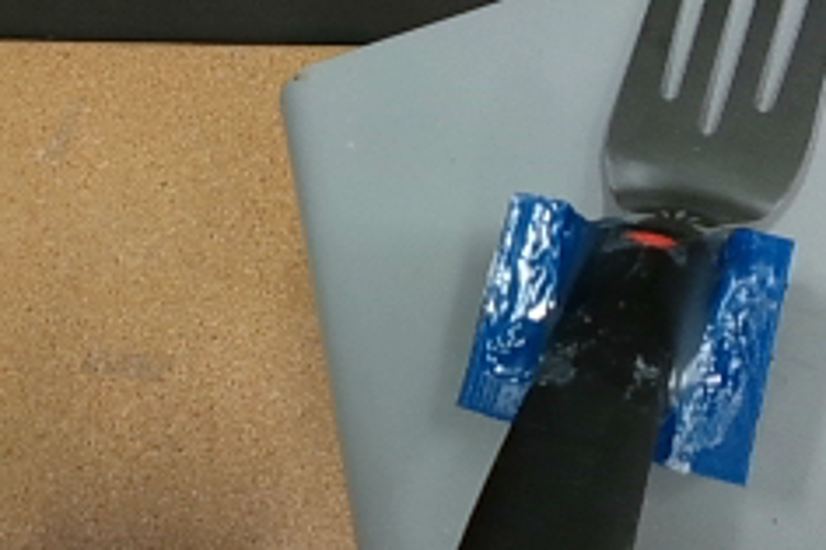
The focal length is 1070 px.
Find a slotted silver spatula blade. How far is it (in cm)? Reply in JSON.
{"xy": [715, 113], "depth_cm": 23.7}
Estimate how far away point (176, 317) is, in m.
0.546
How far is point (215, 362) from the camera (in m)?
0.530
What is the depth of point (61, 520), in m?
0.517
